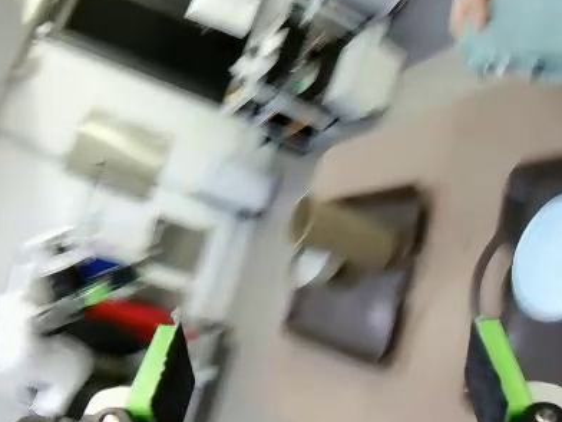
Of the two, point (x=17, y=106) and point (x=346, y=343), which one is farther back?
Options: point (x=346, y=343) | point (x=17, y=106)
point (x=17, y=106)

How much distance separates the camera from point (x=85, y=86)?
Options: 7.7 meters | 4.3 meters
4.3 meters

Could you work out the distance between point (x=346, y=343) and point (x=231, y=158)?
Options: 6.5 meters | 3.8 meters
3.8 meters

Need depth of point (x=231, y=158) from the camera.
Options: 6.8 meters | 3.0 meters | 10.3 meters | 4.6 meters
4.6 meters

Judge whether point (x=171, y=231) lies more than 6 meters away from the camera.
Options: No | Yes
No

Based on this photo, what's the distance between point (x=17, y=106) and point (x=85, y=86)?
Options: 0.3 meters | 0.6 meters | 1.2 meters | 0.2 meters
0.6 meters

